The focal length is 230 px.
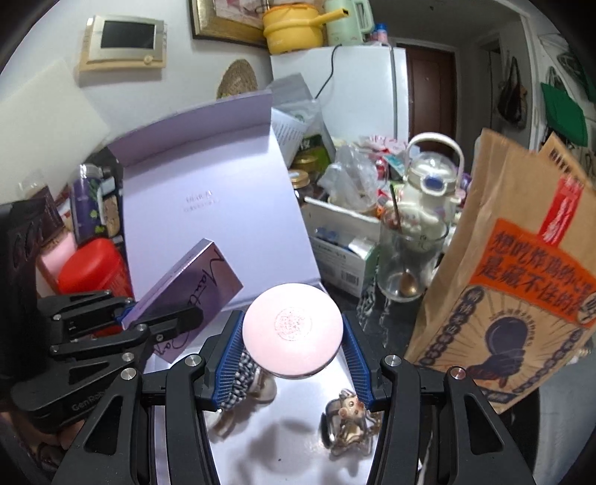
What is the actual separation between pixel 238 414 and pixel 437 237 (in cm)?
33.2

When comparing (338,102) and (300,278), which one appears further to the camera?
(338,102)

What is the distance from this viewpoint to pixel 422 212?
285 millimetres

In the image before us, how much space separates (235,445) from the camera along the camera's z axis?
0.538 ft

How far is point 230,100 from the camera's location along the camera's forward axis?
0.735 feet

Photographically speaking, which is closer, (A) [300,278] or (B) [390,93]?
(A) [300,278]

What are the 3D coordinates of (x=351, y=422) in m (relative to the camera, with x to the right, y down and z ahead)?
(0.042, 0.122, 0.130)

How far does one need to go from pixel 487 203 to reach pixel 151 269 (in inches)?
12.11

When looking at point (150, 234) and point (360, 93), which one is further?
point (360, 93)

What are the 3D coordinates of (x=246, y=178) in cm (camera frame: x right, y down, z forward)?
(-5.6, -9.3, 26.3)

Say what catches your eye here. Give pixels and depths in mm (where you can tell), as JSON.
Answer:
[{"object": "checked hair tie", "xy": [238, 376]}, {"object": "charm", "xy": [346, 418], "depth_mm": 132}, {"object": "brown paper bag", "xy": [521, 279]}, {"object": "white fridge", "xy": [365, 85], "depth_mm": 619}, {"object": "spoon", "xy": [408, 286], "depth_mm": 279}, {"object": "white kettle-shaped bottle", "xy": [428, 190], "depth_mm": 273}]

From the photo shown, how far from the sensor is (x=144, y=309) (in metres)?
0.12

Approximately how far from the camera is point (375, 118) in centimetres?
68.4

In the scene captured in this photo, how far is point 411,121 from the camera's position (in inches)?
106.14

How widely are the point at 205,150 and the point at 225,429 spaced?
12.74 inches

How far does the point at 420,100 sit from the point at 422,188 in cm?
351.2

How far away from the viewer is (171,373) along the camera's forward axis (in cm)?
6.6

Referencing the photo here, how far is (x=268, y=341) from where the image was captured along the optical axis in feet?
0.33
